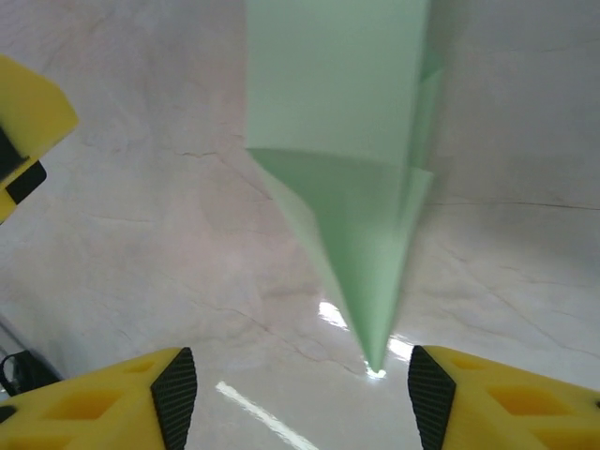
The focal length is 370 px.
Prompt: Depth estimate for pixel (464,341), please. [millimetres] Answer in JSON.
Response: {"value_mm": 150}

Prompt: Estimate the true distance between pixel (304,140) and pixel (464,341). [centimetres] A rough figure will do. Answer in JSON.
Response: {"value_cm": 11}

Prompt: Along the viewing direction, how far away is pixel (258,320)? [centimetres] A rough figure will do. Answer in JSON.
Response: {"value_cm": 21}

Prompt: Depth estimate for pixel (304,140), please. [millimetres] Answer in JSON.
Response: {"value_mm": 180}

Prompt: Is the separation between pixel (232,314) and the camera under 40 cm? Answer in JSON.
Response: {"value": true}

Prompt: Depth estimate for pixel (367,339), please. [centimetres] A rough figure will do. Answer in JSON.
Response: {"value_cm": 17}

